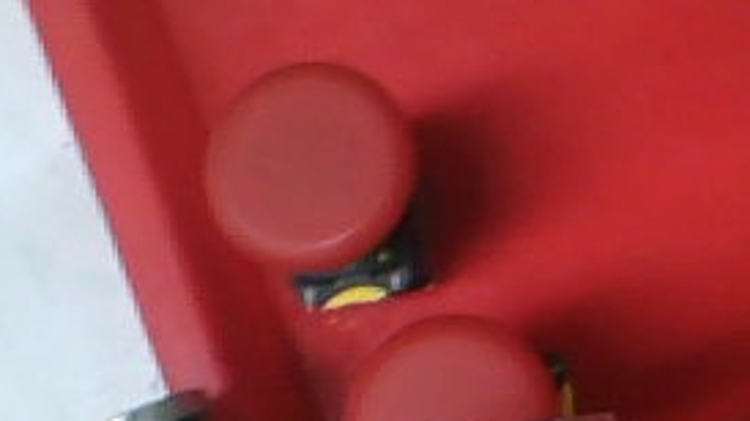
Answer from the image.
Question: distance from camera to the red button at (313, 162)?
Answer: Roughly 24.6 centimeters

Question: Tell me if the red button at (313, 162) would slide into a 2 centimeters opening without touching the sides. Return a boolean.
Answer: False

